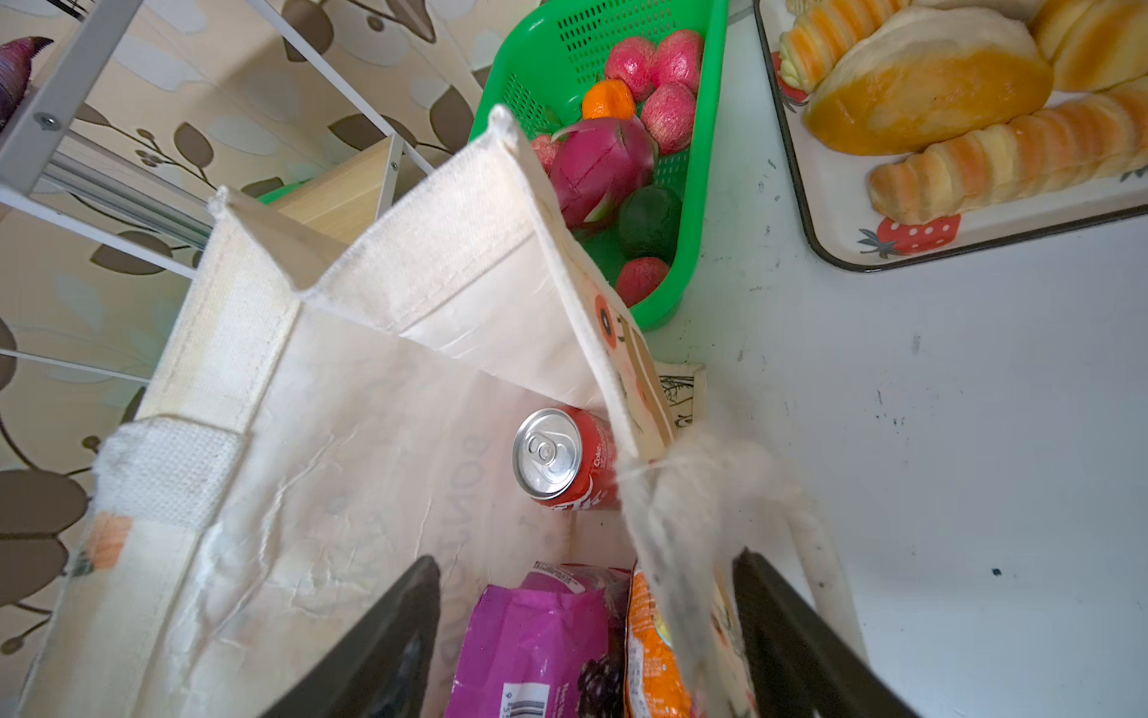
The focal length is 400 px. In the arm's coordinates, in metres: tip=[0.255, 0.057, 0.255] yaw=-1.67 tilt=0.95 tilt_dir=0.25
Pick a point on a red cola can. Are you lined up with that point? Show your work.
Red cola can: at (562, 456)
Going straight down, the gripper lands at: (728, 547)
Offset right in the picture ≈ -0.077 m
Offset up in the picture ≈ 0.052 m
Picture right, in the arm's axes = (cos(yaw), sin(yaw)) = (cos(-1.67), sin(-1.67)) = (-0.099, -0.995)
Picture up, in the arm's axes = (-sin(yaw), cos(yaw)) = (0.995, -0.099)
Move = offset right × picture right + offset up × picture up = -0.077 × (-0.099, -0.995) + 0.052 × (0.995, -0.099) = (0.059, 0.071) m
Goal = tip + move = (0.255, 0.057) + (0.059, 0.071) = (0.314, 0.128) m
Length of the move = √(0.059² + 0.071²) = 0.092 m
Lined up (within 0.02 m)? 0.092 ≥ 0.02, so no
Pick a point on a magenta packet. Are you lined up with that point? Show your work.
Magenta packet: at (534, 646)
Going straight down, the gripper lands at: (728, 547)
Offset right in the picture ≈ -0.080 m
Offset up in the picture ≈ -0.038 m
Picture right, in the arm's axes = (cos(yaw), sin(yaw)) = (cos(-1.67), sin(-1.67)) = (-0.099, -0.995)
Picture up, in the arm's axes = (-sin(yaw), cos(yaw)) = (0.995, -0.099)
Move = offset right × picture right + offset up × picture up = -0.080 × (-0.099, -0.995) + (-0.038) × (0.995, -0.099) = (-0.030, 0.083) m
Goal = tip + move = (0.255, 0.057) + (-0.030, 0.083) = (0.225, 0.140) m
Length of the move = √((-0.030)² + 0.083²) = 0.088 m
Lined up (within 0.02 m)? 0.088 ≥ 0.02, so no
